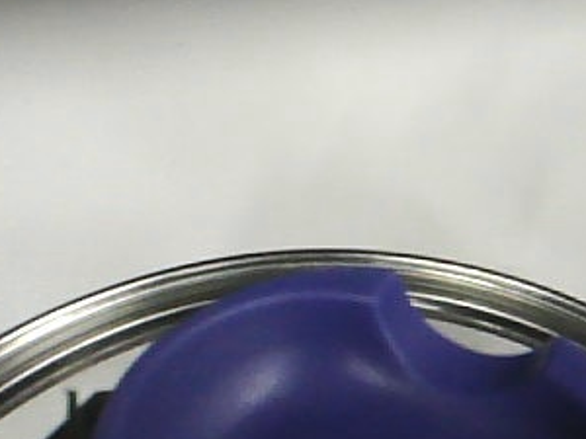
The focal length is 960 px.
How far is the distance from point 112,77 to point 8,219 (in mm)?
65

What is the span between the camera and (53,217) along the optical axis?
374 millimetres

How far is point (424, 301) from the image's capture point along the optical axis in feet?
0.614

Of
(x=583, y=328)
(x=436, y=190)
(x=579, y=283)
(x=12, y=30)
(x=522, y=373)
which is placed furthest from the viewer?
(x=579, y=283)

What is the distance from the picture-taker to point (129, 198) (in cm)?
38.3

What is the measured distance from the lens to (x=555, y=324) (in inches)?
7.51

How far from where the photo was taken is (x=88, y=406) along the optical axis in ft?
0.352

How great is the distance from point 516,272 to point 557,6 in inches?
5.32

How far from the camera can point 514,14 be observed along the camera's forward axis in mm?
414

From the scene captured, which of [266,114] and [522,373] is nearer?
[522,373]

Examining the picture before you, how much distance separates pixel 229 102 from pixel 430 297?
0.689ft

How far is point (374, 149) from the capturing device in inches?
16.40

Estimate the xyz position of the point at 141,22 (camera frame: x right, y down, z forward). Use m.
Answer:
(-0.055, -0.072, 0.355)

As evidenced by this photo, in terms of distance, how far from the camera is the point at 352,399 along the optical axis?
4.17 inches

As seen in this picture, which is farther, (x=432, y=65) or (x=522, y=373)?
(x=432, y=65)

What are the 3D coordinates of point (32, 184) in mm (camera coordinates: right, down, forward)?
(-95, -13, 366)

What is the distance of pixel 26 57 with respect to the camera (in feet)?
1.131

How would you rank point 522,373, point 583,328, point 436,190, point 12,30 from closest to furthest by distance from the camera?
point 522,373 < point 583,328 < point 12,30 < point 436,190

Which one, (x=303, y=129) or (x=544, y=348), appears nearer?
(x=544, y=348)

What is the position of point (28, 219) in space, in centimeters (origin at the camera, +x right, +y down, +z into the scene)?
(-9.8, 0.0, 37.1)

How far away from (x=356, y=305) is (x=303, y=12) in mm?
285

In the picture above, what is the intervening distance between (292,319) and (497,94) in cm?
34.2

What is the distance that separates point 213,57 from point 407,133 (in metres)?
0.097
